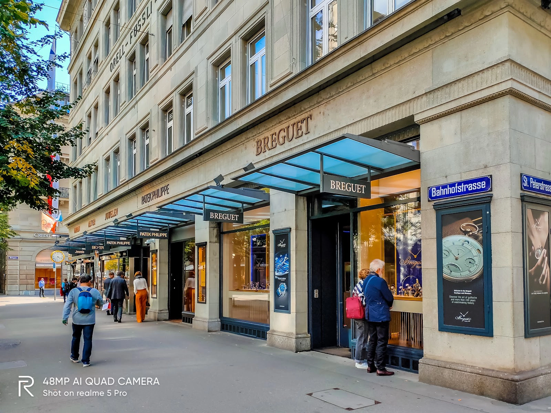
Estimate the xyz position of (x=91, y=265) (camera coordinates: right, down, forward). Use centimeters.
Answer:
(-1267, 409, 3466)

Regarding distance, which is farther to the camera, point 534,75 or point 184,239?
point 184,239

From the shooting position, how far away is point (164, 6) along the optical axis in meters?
18.9

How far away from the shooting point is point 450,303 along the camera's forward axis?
724cm

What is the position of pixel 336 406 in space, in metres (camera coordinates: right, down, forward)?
(0.79, 2.59, 6.51)

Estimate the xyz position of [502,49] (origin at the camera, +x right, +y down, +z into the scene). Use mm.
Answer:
(3117, -2165, 6922)

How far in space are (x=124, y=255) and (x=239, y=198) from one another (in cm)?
1271

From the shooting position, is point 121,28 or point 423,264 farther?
point 121,28

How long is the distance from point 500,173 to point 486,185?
232 mm

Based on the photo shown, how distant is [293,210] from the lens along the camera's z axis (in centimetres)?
1116

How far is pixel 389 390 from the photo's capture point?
7238 mm

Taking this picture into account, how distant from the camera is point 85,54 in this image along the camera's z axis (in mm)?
32250

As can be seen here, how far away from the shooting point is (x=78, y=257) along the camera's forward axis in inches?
1534

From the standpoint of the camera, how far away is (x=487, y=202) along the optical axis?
687 cm

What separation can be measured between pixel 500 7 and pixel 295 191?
536cm

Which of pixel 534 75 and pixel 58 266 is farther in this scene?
pixel 58 266

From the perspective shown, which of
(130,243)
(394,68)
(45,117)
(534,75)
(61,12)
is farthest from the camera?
(61,12)

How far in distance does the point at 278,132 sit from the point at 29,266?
150 feet

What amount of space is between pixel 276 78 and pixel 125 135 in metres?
13.4

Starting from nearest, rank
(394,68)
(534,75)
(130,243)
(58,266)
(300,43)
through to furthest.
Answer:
(534,75) → (394,68) → (300,43) → (130,243) → (58,266)

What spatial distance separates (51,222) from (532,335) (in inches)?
1430

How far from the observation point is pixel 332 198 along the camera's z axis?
10719 millimetres

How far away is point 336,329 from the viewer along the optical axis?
11.2 metres
